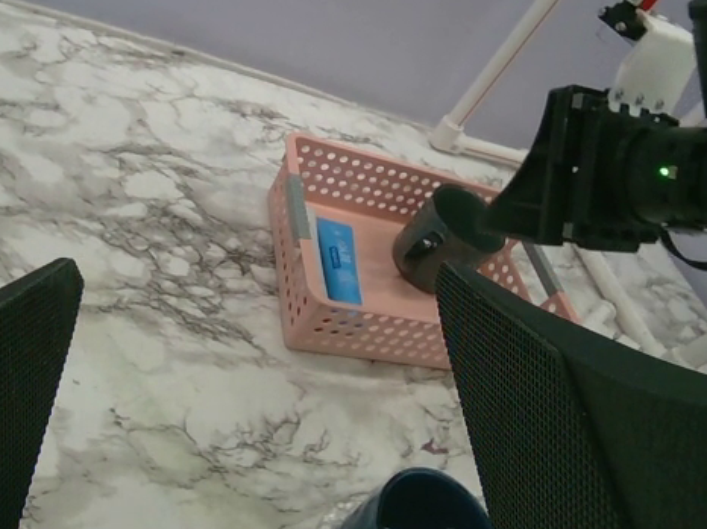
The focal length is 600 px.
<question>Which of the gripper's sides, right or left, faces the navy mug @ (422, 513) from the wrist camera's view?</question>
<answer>Right.</answer>
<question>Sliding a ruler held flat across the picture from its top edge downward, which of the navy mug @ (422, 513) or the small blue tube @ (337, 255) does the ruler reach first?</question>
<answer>The small blue tube.</answer>
